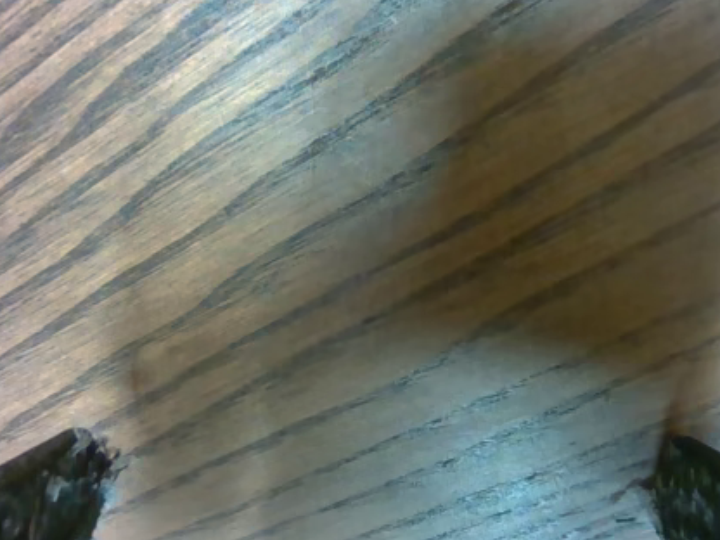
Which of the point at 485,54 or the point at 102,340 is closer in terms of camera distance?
the point at 485,54

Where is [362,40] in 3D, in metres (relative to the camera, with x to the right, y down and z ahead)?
(0.000, -0.035, 0.084)

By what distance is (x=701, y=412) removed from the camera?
0.300ft

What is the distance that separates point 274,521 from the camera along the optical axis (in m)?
0.117

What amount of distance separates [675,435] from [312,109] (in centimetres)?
8.2

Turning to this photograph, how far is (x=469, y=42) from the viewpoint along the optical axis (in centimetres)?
8.1

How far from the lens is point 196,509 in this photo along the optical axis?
120 millimetres

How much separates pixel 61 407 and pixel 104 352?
0.018 metres

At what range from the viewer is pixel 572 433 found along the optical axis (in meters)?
0.097

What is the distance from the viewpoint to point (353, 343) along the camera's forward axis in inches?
3.95

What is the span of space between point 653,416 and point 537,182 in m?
0.045

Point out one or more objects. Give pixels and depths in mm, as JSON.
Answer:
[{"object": "table", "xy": [357, 154], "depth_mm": 90}]

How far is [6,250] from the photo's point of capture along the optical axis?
109 millimetres

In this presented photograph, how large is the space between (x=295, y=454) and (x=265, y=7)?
0.262 ft

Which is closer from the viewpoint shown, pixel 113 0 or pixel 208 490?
pixel 113 0

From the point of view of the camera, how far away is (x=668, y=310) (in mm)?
87

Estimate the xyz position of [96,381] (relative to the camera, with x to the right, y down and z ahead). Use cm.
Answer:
(-5.2, 2.2, 11.4)

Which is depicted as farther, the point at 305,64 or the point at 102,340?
the point at 102,340
